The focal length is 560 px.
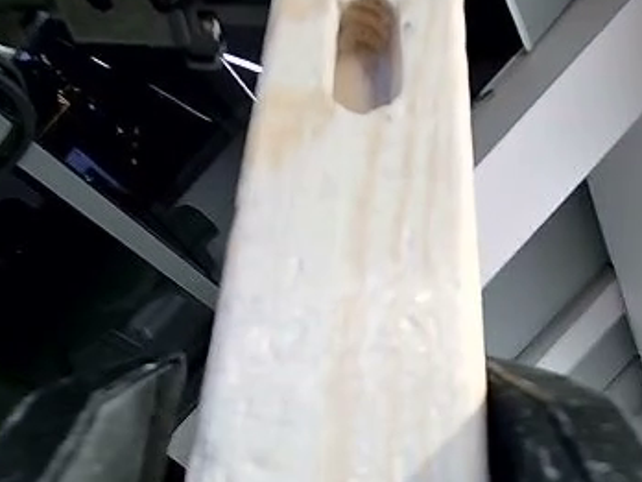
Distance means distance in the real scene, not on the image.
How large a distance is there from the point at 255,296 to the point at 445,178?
0.038 meters

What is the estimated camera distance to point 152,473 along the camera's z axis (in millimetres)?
79

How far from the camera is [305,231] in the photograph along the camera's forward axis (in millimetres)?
91

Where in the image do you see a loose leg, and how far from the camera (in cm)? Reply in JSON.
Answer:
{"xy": [351, 318], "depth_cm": 8.2}

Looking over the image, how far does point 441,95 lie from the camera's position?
10.6 centimetres

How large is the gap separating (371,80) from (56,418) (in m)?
0.082

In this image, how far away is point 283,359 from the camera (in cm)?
7.9

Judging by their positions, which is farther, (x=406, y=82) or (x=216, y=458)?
(x=406, y=82)

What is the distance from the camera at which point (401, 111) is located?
105mm

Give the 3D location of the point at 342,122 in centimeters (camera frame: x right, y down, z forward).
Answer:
(0.4, -2.0, 10.3)

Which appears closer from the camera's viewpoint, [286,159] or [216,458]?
[216,458]

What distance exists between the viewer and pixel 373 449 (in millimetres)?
71

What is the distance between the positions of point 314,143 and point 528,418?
0.057 metres

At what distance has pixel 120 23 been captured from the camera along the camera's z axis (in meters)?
0.144

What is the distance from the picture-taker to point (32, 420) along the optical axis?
67 millimetres

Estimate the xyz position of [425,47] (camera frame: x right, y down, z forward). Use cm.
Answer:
(2.0, -3.6, 11.2)
